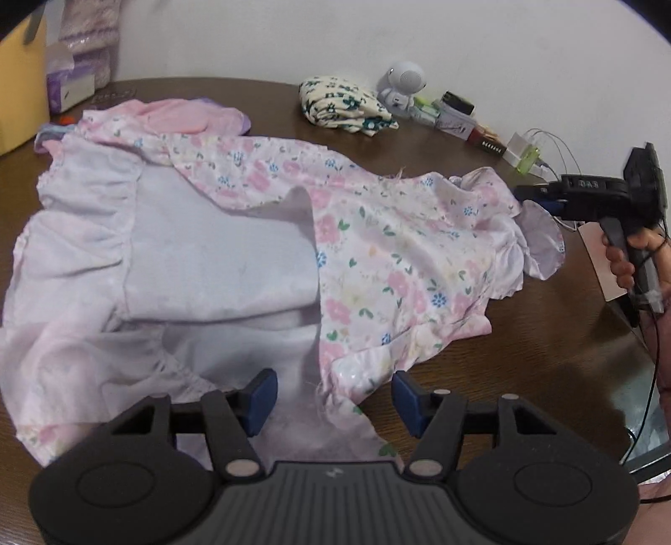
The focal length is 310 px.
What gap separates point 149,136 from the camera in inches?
9.38

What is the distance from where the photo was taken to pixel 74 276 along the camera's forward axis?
143 millimetres

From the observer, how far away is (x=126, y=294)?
0.523 feet

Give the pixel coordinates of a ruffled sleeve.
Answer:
(541, 243)

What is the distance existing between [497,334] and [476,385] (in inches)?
2.59

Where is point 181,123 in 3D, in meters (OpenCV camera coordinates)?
(-0.183, -0.213, 0.292)

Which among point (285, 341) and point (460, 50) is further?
point (460, 50)

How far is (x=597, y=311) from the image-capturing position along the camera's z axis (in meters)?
0.365

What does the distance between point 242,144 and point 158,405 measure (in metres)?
0.275

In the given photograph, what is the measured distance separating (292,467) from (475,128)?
829mm

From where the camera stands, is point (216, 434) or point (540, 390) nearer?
point (216, 434)

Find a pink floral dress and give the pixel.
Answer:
[399,252]

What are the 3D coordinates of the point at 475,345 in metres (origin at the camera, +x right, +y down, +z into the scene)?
(0.114, 0.035, 0.233)

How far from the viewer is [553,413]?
0.214m

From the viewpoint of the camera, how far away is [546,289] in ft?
1.086

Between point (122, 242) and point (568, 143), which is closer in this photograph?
point (122, 242)

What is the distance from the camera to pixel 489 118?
2.230 ft

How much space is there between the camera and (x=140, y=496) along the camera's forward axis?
4.3cm

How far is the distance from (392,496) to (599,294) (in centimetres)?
58.6

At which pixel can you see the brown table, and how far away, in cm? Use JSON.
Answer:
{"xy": [524, 356], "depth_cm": 24.4}
